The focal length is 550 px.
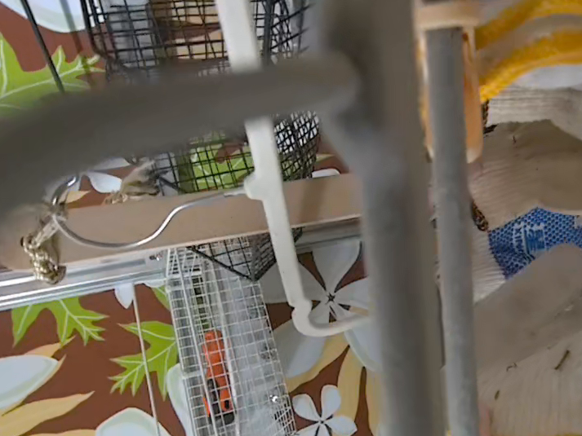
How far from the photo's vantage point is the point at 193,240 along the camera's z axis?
0.344 metres

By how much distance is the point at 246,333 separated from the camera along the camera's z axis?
2.151 ft

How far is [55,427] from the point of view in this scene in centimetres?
75.7

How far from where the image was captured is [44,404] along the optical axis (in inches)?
30.26

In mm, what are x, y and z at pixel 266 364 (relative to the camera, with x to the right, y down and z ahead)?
(-22, 159, 645)

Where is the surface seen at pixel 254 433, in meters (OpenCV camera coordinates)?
(-0.037, 0.230, 0.633)

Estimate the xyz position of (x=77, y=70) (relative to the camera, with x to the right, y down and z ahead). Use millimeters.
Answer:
(-164, -109, 528)

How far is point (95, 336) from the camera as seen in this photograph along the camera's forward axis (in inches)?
31.87

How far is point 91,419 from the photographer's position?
2.501 feet

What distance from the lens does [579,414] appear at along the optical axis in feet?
0.581

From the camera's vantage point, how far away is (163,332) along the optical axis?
0.817 meters

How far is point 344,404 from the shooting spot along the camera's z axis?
0.786 meters
